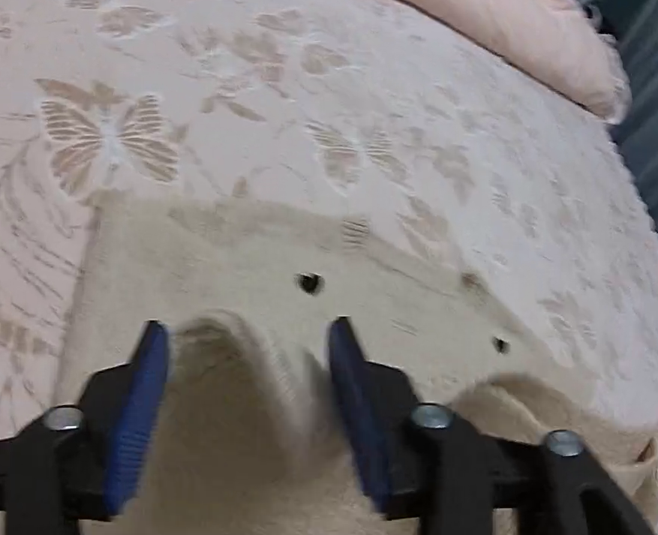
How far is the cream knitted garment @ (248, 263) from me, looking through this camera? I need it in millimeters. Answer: 333
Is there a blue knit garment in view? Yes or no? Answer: no
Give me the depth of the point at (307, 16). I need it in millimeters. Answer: 618
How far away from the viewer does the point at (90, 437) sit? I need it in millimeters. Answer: 69
